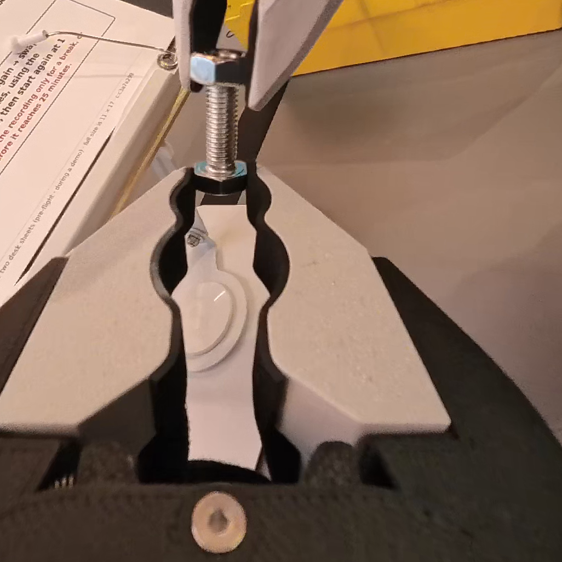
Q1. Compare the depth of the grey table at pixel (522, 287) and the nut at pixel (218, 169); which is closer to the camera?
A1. the nut

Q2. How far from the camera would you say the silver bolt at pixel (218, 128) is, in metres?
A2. 0.12 m

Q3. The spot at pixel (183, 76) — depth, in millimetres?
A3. 121 mm

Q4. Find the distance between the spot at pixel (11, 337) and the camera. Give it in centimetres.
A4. 7 cm

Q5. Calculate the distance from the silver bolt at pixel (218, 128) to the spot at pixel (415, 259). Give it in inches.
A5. 9 in

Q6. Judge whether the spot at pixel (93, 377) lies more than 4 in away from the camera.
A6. nope

